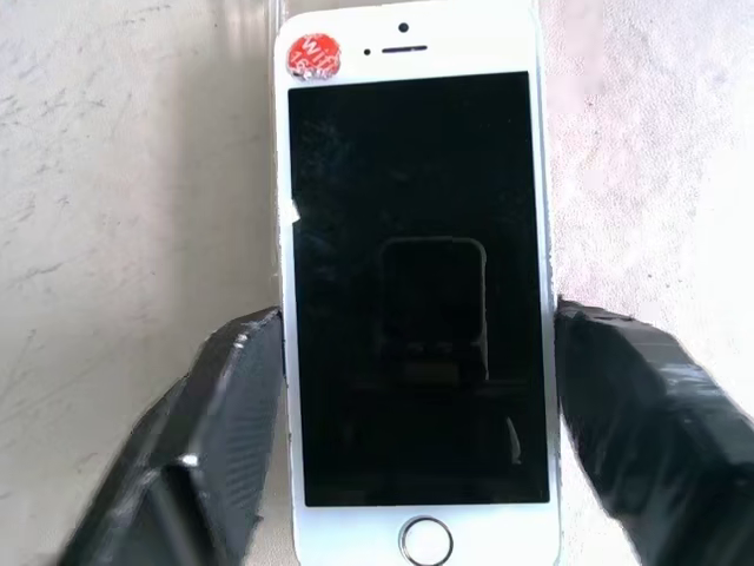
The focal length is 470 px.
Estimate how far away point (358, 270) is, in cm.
9.5
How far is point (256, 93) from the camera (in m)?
0.113
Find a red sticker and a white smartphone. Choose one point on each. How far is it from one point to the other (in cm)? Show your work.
Red sticker: at (315, 53), depth ≈ 9.8 cm
White smartphone: at (412, 195), depth ≈ 9.5 cm
Difference in the image plane ≈ 3.7 cm
Depth difference = 9.8 - 9.5 = 0.3 cm
Distance = sqrt(difference in the image plane^2 + depth difference^2) = sqrt(3.7^2 + 0.3^2) = 3.7 cm
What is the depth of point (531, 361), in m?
0.091
